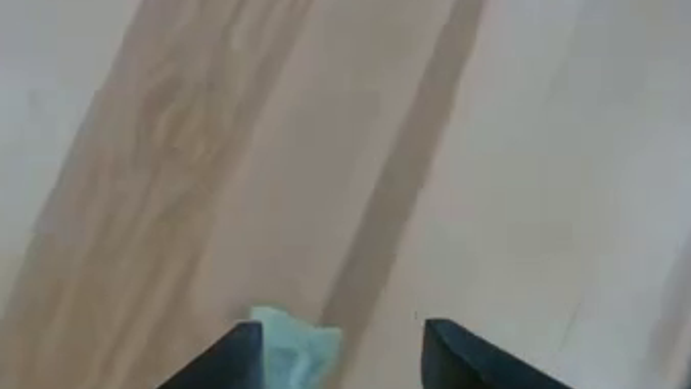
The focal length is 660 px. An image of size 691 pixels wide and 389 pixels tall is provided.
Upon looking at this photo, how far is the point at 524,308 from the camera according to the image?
23.7cm

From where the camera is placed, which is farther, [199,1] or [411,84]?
[411,84]

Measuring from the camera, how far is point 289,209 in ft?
0.692

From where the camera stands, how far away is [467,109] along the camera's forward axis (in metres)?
0.233

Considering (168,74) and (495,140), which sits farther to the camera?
(495,140)

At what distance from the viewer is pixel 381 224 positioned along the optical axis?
0.724 feet

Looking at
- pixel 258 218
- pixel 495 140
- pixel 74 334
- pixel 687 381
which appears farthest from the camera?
pixel 687 381

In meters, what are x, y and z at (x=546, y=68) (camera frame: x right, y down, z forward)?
(0.071, -0.044, 0.245)

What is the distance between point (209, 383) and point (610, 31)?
0.738 ft

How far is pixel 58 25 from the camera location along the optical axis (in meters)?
0.190

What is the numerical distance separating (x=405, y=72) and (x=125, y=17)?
9.2cm

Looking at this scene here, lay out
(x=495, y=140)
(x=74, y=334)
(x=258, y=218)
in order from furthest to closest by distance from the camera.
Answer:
(x=495, y=140) > (x=258, y=218) > (x=74, y=334)

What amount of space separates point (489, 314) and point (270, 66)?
11.2 cm

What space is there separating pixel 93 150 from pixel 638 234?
0.196m

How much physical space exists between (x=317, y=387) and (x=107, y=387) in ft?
0.215

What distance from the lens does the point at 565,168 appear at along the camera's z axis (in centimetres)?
24.5

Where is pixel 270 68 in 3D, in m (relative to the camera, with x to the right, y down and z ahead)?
(-0.024, -0.040, 0.211)

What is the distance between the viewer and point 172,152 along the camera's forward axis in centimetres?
20.0

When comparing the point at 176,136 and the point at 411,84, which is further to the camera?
the point at 411,84

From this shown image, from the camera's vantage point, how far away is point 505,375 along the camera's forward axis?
84 mm

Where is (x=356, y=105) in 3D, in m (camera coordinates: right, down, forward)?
(0.003, -0.029, 0.220)

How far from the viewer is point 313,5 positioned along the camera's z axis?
21.7 cm

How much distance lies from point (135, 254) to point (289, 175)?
54mm
